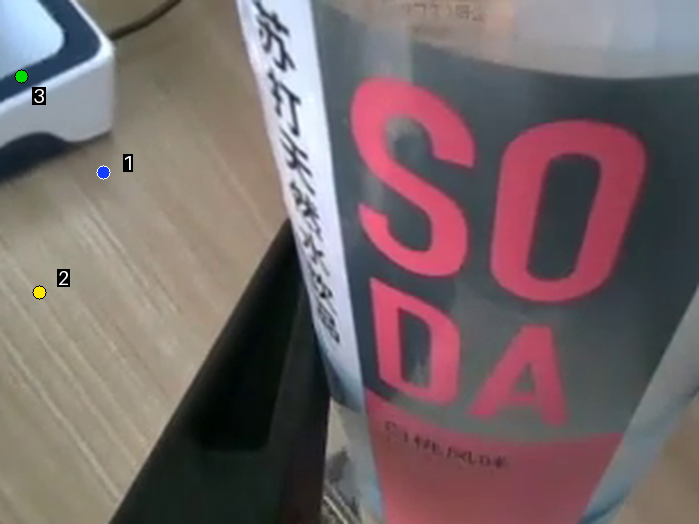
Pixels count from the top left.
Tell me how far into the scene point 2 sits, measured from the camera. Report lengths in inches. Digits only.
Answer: 14.7
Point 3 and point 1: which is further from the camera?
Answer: point 1
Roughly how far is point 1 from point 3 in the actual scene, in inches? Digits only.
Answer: 3.0
